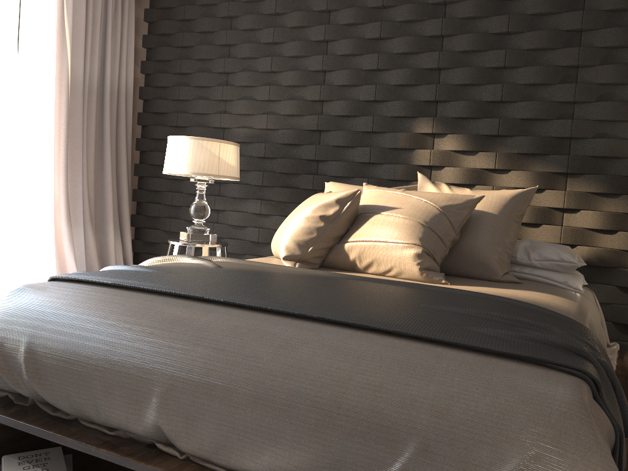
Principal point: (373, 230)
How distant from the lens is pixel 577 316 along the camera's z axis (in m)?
2.02

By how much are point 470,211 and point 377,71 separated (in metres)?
1.45

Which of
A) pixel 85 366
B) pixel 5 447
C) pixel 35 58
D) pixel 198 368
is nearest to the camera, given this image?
pixel 198 368

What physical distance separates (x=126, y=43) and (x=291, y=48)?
1.42 metres

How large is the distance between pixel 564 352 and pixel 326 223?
4.25ft

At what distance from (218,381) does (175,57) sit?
3.45 meters

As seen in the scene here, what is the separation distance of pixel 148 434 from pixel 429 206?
4.78 feet

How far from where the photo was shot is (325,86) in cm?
358

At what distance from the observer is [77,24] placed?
3684 millimetres

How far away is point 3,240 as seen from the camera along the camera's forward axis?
335 centimetres

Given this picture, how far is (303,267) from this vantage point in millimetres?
2344

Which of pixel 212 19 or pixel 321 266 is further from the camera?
pixel 212 19

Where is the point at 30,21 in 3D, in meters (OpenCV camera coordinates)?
(-2.12, -1.29, 3.34)

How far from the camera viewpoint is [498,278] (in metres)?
2.44

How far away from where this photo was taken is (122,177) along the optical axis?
4151mm

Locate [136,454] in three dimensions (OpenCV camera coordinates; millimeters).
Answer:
(-584, 551, 1328)

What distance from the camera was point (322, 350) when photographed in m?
1.30

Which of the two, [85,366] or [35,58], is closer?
[85,366]

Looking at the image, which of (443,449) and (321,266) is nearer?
(443,449)

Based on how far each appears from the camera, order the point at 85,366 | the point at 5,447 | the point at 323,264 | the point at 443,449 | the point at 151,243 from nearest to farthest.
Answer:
1. the point at 443,449
2. the point at 85,366
3. the point at 5,447
4. the point at 323,264
5. the point at 151,243

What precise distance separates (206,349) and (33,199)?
282cm

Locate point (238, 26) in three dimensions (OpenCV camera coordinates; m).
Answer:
(-0.96, -1.46, 3.87)

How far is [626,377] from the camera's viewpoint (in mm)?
2378
